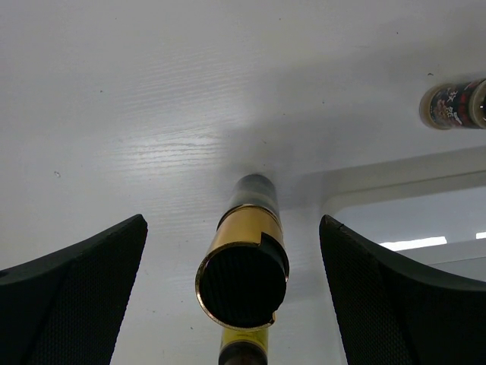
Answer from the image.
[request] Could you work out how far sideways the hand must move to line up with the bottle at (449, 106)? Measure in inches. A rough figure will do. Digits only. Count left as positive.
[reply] -7
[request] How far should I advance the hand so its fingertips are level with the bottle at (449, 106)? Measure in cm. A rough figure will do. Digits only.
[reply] 11
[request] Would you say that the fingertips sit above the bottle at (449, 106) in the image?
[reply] no
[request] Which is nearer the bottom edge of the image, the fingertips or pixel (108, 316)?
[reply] pixel (108, 316)
